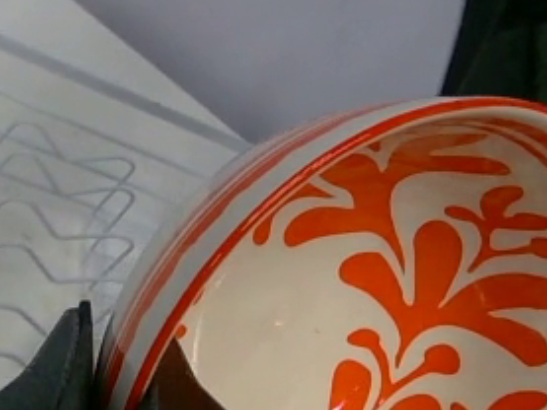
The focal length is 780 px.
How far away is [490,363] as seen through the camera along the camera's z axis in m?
0.176

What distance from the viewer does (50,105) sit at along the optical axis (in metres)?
0.591

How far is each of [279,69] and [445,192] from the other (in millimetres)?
590

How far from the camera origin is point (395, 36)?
69.8cm

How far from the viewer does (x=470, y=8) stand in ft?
0.782

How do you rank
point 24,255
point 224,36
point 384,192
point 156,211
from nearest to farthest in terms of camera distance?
point 384,192 < point 24,255 < point 156,211 < point 224,36

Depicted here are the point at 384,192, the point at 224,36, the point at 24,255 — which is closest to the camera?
the point at 384,192

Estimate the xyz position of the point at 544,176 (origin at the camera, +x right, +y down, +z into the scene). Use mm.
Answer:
(50, -5, 153)

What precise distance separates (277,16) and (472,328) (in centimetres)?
56.7

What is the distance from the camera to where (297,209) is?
0.519ft

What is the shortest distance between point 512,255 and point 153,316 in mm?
92

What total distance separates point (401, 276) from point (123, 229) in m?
0.415

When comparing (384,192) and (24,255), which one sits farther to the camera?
(24,255)

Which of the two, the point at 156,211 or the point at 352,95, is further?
the point at 352,95

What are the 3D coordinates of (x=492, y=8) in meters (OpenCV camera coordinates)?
(0.061, -0.056, 0.234)

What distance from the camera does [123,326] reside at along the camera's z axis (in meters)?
0.111

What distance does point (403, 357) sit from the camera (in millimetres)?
180

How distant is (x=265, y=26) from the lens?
2.347 feet

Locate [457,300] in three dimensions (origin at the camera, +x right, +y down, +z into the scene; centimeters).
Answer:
(3.9, 2.1, 17.6)

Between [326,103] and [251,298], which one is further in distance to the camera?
[326,103]

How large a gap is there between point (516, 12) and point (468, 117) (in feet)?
0.364

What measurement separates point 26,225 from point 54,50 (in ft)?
0.641

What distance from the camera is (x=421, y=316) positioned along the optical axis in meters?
0.178
